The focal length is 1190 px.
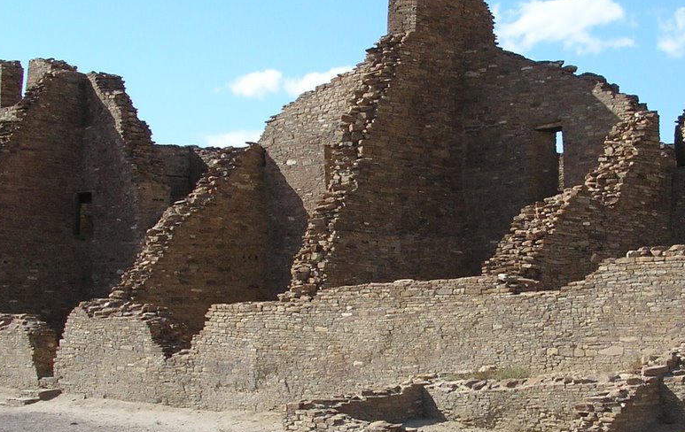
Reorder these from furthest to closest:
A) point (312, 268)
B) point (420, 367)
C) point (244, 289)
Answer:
point (244, 289)
point (312, 268)
point (420, 367)

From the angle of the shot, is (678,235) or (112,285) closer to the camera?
(678,235)

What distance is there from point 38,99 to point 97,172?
6.67 feet

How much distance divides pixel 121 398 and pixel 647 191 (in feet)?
27.9

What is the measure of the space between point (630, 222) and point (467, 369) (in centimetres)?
349

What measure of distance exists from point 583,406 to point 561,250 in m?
4.18

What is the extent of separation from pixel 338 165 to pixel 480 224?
2.84 m

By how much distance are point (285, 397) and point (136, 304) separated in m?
4.03

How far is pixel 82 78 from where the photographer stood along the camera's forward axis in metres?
27.4

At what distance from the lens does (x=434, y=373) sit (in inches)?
563

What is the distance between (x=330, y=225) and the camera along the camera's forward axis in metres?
18.3

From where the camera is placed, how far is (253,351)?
16.7 metres

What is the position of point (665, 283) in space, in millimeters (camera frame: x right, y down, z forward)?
(3426, 721, 12459)

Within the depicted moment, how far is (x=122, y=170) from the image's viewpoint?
25607 mm

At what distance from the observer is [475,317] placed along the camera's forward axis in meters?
14.1

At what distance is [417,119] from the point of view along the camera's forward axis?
19780 mm

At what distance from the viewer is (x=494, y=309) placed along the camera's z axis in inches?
547

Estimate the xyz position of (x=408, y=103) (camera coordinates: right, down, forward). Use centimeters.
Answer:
(109, -186, 1962)

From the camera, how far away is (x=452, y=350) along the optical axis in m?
14.3

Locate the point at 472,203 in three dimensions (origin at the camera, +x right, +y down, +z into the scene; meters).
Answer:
(2.23, -0.22, 20.25)

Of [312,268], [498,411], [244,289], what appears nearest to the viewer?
[498,411]

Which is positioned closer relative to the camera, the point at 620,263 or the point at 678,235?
the point at 620,263

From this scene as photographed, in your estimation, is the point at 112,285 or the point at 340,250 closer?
the point at 340,250
